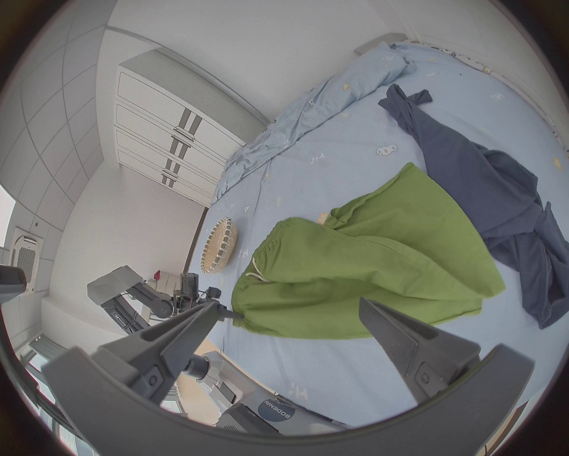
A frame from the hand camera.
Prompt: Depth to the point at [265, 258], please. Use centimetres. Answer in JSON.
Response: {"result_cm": 39.6}

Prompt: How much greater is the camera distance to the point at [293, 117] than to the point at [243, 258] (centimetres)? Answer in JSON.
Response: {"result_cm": 10.2}

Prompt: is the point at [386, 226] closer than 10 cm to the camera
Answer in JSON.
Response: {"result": false}

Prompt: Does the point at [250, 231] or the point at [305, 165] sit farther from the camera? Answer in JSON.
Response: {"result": "point at [250, 231]"}

